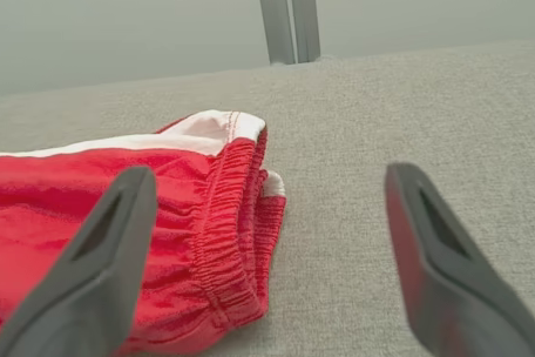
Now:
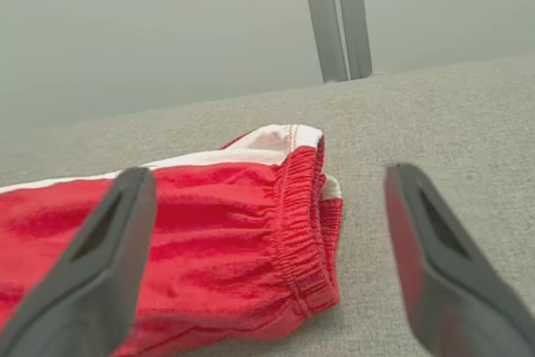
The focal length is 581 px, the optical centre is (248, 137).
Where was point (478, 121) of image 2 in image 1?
[421, 114]
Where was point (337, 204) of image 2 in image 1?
[279, 202]
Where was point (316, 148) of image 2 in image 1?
[255, 141]
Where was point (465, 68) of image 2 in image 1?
[411, 57]
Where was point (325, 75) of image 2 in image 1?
[271, 56]
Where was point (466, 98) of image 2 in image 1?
[410, 88]
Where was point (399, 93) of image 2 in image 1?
[342, 80]
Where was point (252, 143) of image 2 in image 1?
[188, 129]
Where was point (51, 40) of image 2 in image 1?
out of view
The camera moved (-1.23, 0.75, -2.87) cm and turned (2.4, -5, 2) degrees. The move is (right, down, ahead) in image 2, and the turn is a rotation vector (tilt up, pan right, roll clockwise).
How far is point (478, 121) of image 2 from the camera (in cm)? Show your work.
Same point in image 1: (421, 114)
Lens distortion: small
Without the rotation = (421, 114) rotated by (-2.4, 5, -2) degrees = (477, 131)
Disparity in y = 131 − 121 = 10 px
Pixels from centre = 131 − 137 = -6 px
Depth = (focal length × move down − pixels from centre × move ahead) ÷ disparity = (581 × 0.75 − (-6) × (-2.87)) ÷ 10 = (435.75 − 17.22) ÷ 10 = 418.53 ÷ 10 = 41.9 cm
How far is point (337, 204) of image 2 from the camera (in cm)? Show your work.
Same point in image 1: (279, 202)
Lens distortion: small
Without the rotation = (279, 202) rotated by (-2.4, 5, -2) degrees = (333, 225)
Disparity in y = 225 − 204 = 21 px
Pixels from centre = 225 − 137 = 88 px
Depth = (focal length × move down − pixels from centre × move ahead) ÷ disparity = (581 × 0.75 − 88 × (-2.87)) ÷ 21 = (435.75 − (-252.56)) ÷ 21 = 688.31 ÷ 21 = 32.8 cm
